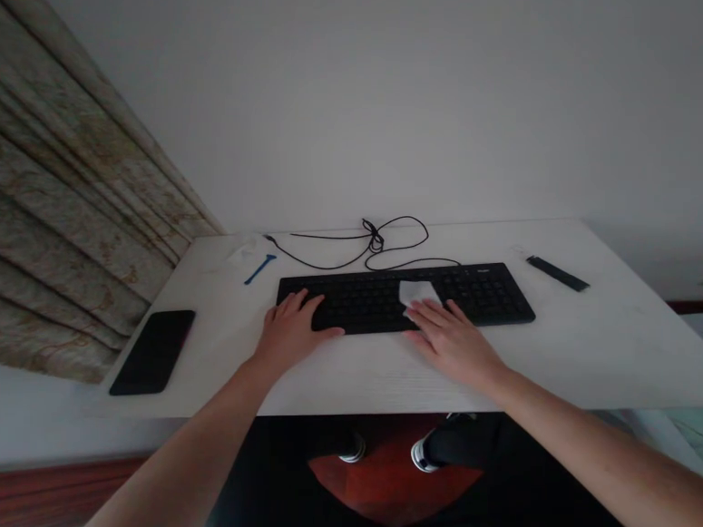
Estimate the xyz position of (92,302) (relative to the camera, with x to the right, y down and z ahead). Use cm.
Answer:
(-35.9, 7.1, 40.8)

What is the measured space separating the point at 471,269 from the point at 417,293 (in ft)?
0.414

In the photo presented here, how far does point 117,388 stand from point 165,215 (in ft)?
1.249

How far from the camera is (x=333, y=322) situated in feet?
1.561

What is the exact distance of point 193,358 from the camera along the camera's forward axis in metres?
0.465

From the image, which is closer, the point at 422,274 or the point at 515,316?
the point at 515,316

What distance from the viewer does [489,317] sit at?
1.494ft

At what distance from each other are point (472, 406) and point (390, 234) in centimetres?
39.5

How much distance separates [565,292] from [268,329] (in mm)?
485

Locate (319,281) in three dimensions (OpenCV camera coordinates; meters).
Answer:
(-0.058, 0.043, 0.523)

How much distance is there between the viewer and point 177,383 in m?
0.448

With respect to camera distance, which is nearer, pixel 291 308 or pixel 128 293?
pixel 291 308

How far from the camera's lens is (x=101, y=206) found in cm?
42.3

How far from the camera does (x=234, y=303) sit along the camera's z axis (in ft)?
1.723

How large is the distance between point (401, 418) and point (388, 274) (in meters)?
0.691

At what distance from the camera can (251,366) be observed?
1.169 feet

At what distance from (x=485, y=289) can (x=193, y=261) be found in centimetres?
57.9

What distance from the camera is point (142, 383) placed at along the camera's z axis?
44.4cm

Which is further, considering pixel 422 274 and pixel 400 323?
pixel 422 274

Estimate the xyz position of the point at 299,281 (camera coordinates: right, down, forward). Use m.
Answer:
(-0.095, 0.042, 0.527)

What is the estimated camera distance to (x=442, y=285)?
492 millimetres
